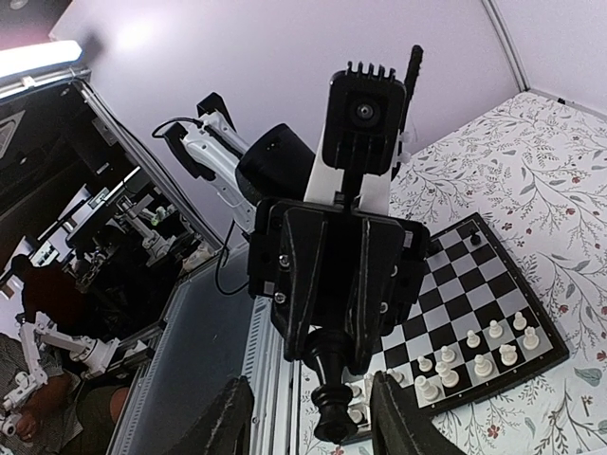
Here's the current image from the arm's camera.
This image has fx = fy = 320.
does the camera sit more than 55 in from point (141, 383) no
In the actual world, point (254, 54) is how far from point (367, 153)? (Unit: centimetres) 68.0 cm
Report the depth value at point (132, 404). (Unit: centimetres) 66.0 cm
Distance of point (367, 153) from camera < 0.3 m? yes
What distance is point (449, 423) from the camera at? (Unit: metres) 0.277 m
